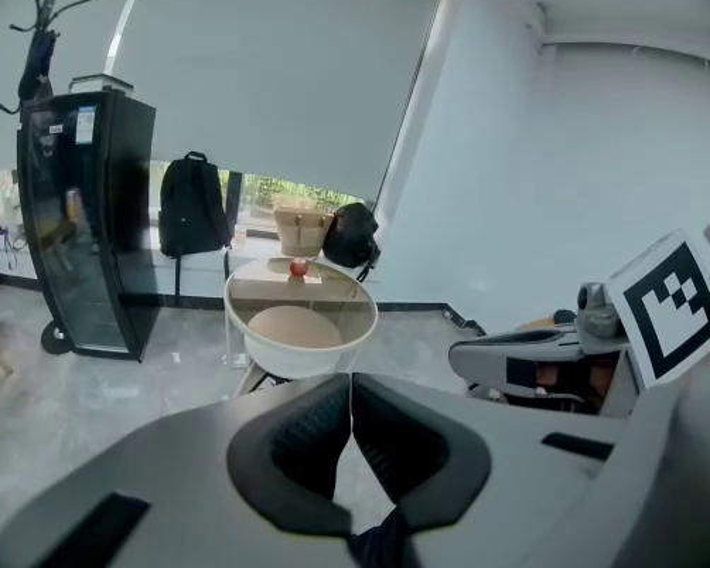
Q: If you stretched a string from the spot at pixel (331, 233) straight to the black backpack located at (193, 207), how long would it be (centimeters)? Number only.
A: 78.1
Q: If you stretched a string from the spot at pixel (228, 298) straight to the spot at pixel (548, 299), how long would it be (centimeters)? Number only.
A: 208.3
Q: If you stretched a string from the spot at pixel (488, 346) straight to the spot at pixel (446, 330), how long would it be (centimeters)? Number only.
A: 191.7
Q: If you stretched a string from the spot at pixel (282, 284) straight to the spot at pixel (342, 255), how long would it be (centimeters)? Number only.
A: 50.9
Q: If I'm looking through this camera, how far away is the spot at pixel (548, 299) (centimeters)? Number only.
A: 137.1
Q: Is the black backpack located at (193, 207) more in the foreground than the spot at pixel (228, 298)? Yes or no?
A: No
